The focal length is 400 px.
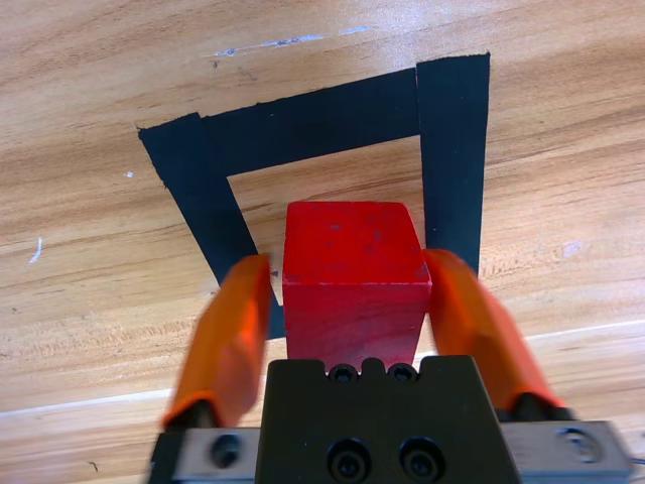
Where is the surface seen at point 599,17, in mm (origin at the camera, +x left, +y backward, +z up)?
(-72, -101, 59)

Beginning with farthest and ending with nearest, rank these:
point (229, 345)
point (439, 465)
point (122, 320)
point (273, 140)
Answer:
point (122, 320), point (273, 140), point (229, 345), point (439, 465)

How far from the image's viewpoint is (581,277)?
160 mm

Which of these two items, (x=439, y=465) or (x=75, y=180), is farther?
(x=75, y=180)

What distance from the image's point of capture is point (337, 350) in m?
0.12

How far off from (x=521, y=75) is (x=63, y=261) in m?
0.17

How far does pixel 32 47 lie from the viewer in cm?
10.3

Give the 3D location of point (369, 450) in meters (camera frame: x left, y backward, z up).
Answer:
(-0.008, -0.063, -0.033)

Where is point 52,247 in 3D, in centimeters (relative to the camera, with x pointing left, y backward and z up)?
(9.9, -14.4, -0.1)

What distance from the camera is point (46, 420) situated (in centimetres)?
22.0

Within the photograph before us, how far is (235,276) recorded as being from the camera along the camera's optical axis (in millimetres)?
122

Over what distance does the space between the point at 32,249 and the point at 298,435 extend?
13.3cm

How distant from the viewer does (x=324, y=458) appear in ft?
0.20

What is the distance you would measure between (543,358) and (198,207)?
0.581 ft

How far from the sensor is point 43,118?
0.376ft

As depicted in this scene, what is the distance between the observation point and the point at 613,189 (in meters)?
0.13

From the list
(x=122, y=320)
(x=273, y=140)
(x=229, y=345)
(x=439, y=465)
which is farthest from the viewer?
(x=122, y=320)

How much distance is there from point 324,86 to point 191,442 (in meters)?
0.09

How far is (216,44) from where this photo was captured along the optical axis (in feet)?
0.34

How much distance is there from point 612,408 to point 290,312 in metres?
0.23

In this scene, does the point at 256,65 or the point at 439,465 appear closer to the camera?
the point at 439,465

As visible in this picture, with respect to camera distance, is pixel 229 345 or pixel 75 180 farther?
pixel 75 180

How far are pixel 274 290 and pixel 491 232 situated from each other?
86 mm
